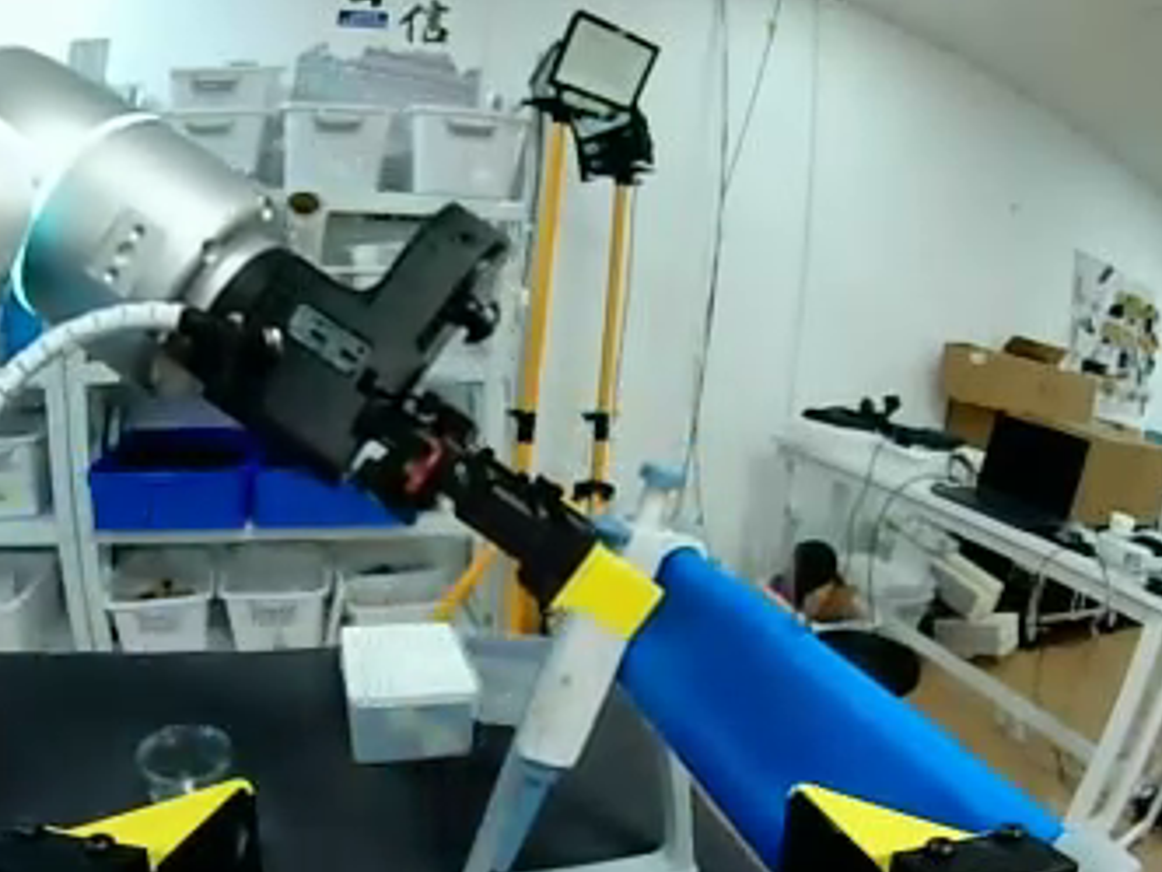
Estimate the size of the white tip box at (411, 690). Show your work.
Actual size ≈ 10.4 cm
Edge pixels: (347, 697), (476, 684)
Apparent size = √((476 − 347)² + (697 − 684)²) = 130 px
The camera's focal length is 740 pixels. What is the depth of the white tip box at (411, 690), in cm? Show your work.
Depth = focal length × actual size ÷ apparent size = 740 × 10.4 ÷ 130 = 59.2 cm
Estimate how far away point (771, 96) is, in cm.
234.3
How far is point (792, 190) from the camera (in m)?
2.489
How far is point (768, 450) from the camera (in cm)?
280.2
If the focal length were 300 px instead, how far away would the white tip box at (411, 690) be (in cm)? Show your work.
Depth = focal length × actual size ÷ apparent size = 300 × 10.4 ÷ 130 = 24.0 cm
